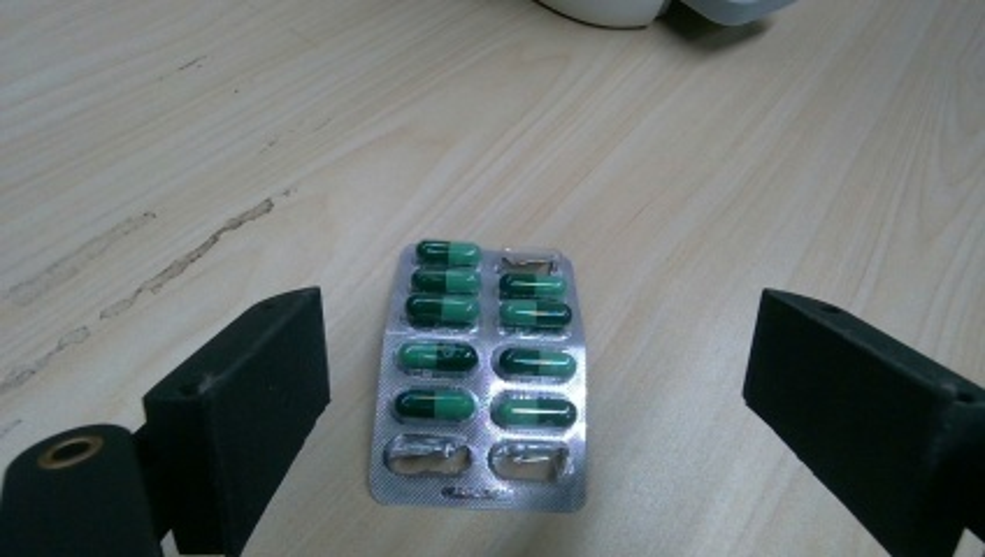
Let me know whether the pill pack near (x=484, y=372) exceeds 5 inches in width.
no
